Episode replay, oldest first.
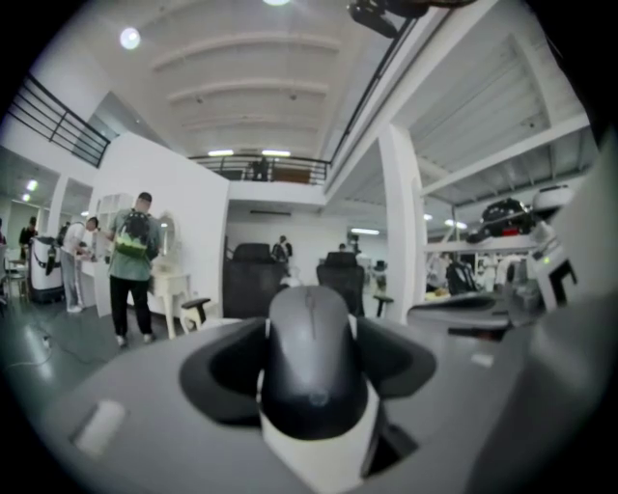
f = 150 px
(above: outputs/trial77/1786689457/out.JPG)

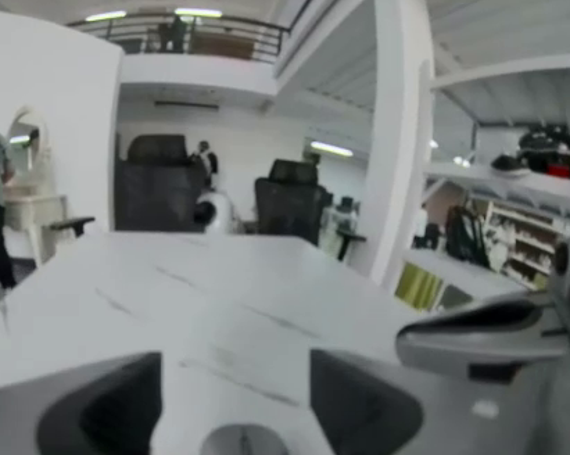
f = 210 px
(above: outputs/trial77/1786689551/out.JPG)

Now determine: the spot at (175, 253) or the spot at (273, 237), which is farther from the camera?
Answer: The farther one is the spot at (273, 237).
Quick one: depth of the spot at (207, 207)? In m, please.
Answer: Estimated at 1.24 m.
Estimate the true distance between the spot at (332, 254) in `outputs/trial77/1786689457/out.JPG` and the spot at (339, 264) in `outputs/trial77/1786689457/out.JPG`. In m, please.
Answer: About 0.13 m.
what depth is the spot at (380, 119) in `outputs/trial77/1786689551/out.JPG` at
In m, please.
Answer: The camera is 1.07 m from the spot at (380, 119) in `outputs/trial77/1786689551/out.JPG`.
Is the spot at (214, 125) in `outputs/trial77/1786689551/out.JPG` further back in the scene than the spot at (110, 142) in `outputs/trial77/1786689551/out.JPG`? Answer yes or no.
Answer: Yes
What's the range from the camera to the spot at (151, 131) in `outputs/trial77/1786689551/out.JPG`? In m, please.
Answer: 3.25 m.
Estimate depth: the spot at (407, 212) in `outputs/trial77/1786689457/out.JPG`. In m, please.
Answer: About 0.97 m.
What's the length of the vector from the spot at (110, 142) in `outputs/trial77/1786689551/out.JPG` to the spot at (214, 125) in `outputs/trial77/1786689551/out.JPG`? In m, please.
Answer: approx 2.72 m
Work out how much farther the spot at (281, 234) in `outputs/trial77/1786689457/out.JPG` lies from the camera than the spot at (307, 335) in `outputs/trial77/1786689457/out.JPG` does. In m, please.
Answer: Roughly 4.14 m farther from the camera.
